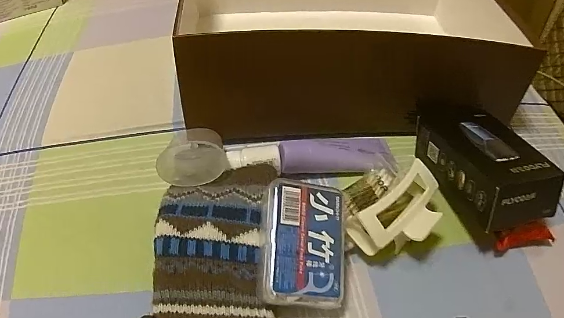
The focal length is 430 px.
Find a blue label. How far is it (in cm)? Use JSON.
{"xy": [307, 252], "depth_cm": 28.7}
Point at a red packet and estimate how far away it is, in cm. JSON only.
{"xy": [522, 236], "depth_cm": 34.2}
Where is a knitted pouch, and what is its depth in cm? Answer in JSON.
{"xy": [207, 266], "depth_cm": 29.1}
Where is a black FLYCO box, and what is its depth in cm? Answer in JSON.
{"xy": [491, 178], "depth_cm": 30.2}
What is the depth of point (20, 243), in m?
0.318
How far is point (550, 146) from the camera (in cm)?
44.0
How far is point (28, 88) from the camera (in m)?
0.432
